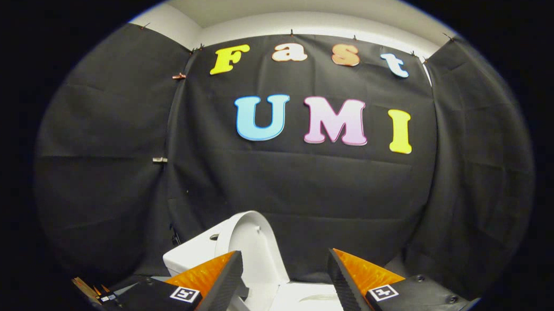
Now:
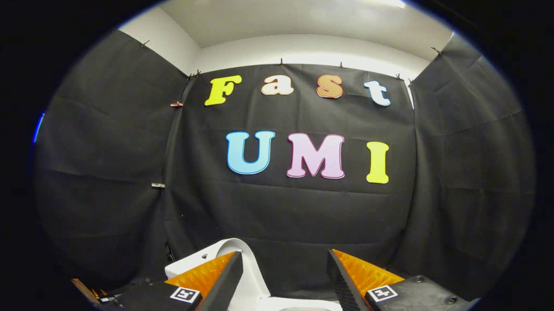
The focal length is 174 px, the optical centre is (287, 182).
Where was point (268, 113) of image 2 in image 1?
[281, 78]
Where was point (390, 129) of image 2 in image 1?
[410, 99]
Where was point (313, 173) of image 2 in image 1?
[333, 138]
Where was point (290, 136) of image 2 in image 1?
[306, 99]
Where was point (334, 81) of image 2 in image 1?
[349, 51]
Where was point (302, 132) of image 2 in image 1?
[320, 95]
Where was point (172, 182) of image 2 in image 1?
[175, 155]
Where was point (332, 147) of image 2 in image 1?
[353, 112]
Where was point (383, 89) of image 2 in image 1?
[400, 62]
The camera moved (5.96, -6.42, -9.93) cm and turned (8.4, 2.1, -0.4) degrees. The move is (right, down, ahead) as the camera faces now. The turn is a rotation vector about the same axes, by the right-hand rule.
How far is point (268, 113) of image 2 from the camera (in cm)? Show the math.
Match in image 1: (281, 78)
Lens distortion: too large to triangulate
Depth by eye ≈ 108.1 cm
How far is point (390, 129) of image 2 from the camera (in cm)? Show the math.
Match in image 1: (410, 99)
Lens distortion: too large to triangulate
Depth by eye ≈ 100.6 cm
